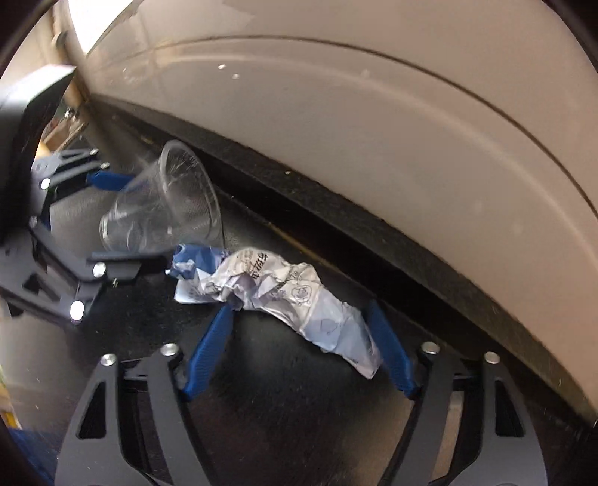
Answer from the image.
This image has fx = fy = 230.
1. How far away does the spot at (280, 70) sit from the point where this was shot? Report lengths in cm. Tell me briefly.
The spot at (280, 70) sits 7.5cm from the camera.
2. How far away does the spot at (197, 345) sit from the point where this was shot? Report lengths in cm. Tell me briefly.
The spot at (197, 345) sits 7.5cm from the camera.
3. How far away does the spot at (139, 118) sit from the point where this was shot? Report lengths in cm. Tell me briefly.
The spot at (139, 118) sits 18.1cm from the camera.
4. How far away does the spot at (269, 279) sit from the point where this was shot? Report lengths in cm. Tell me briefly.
The spot at (269, 279) sits 10.1cm from the camera.
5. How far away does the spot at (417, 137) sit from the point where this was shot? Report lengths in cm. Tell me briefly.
The spot at (417, 137) sits 6.4cm from the camera.
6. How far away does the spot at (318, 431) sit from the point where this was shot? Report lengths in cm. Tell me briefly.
The spot at (318, 431) sits 8.8cm from the camera.
